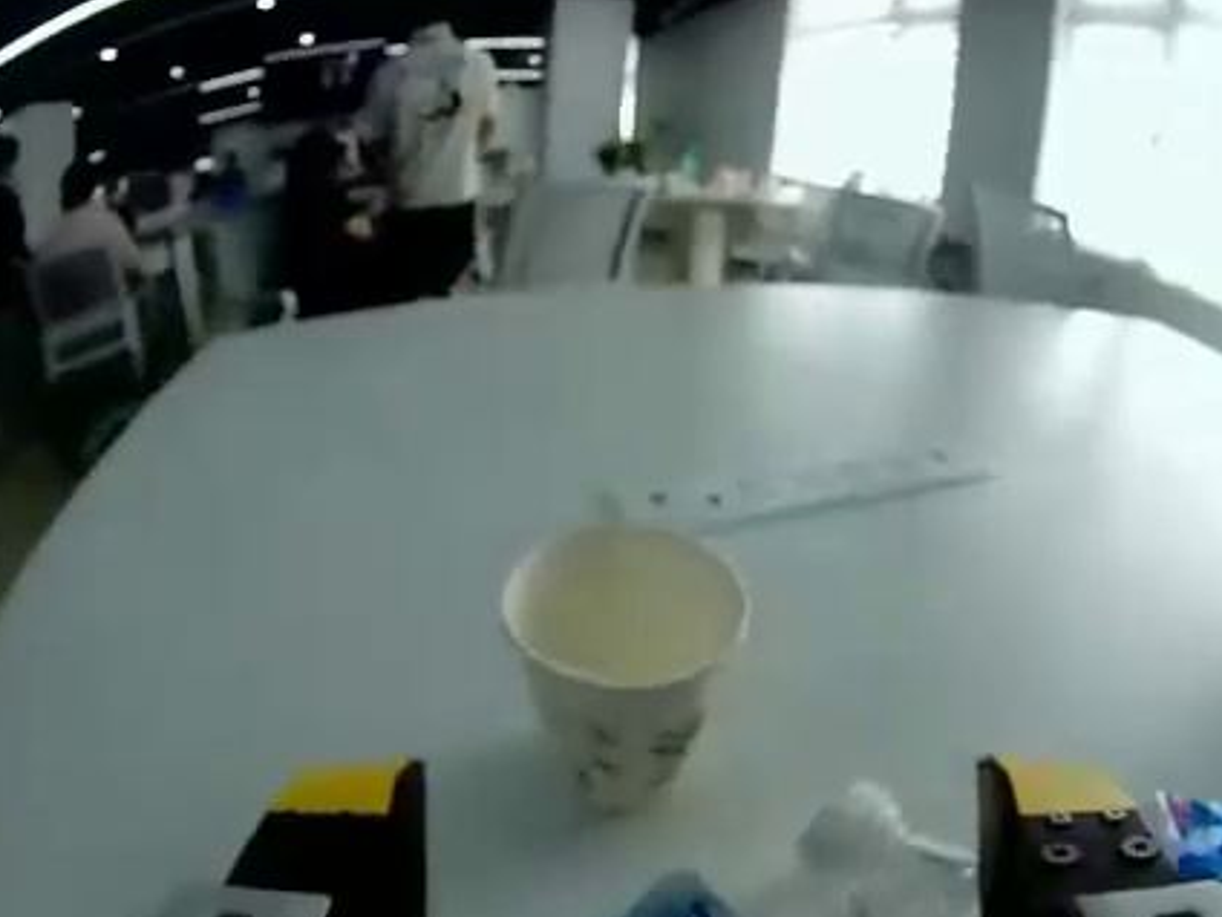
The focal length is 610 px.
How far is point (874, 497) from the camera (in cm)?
39.0
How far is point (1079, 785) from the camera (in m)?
0.080
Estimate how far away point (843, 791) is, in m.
0.206
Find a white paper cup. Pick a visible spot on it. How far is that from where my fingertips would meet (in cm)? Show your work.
Where the fingertips would meet: at (683, 743), depth: about 12.4 cm
White paper cup: at (623, 615), depth: about 19.3 cm
Ahead = object depth - fingertip depth = 19.3 - 12.4 = 6.9 cm
Right of the fingertips: about -2.0 cm
Down from the fingertips: about -1.6 cm
Straight-line distance = sqrt(ahead^2 + right^2 + down^2) = sqrt(6.9^2 + (-2.0)^2 + (-1.6)^2) = 7.4 cm
